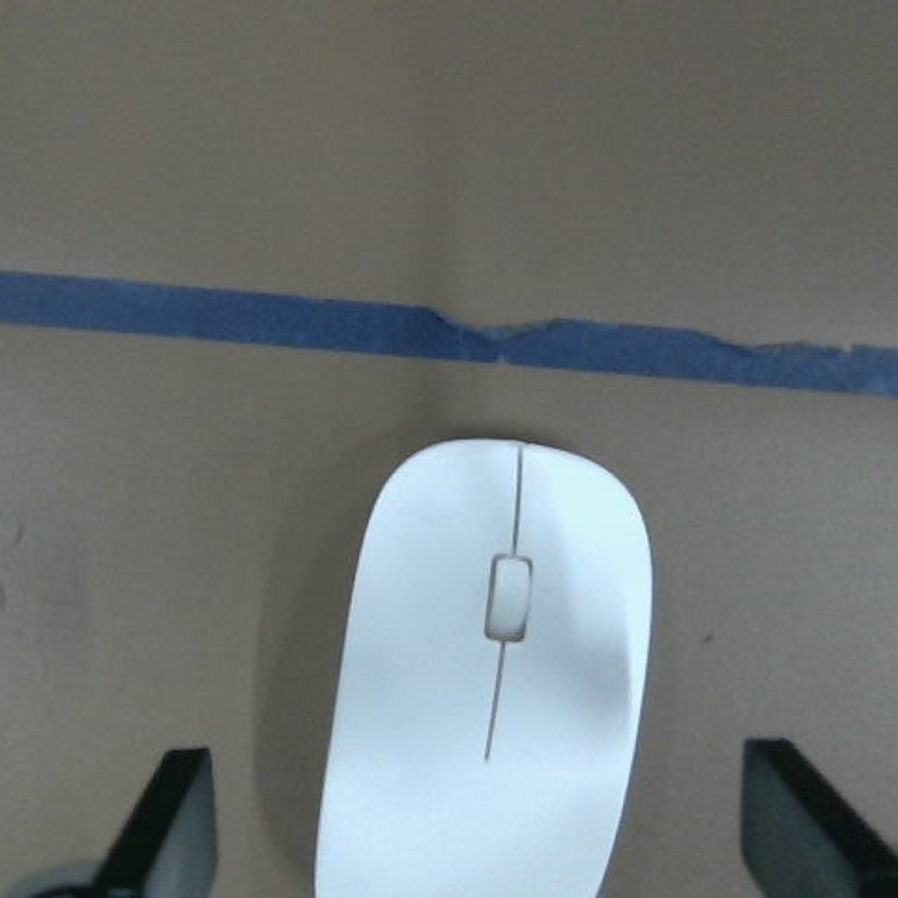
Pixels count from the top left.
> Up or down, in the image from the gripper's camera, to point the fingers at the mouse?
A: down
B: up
B
